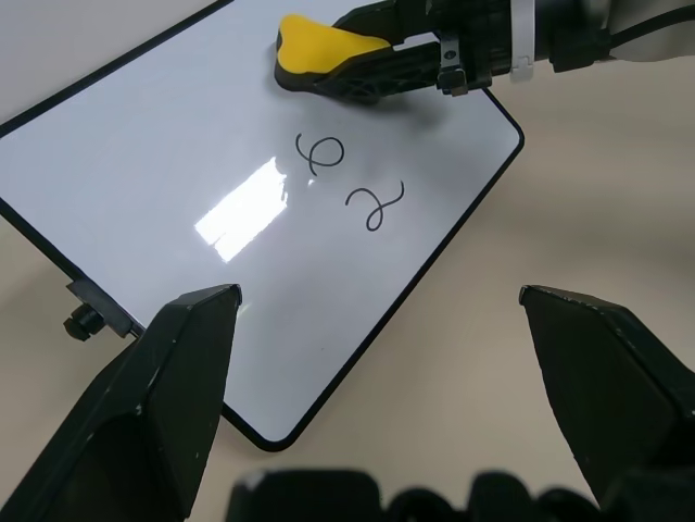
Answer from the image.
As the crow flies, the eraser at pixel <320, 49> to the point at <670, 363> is 8.9 inches.
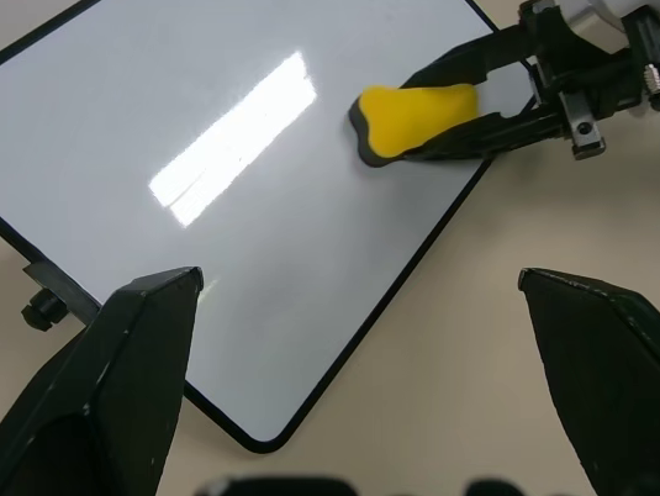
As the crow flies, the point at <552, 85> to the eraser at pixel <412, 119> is 2.5 inches.
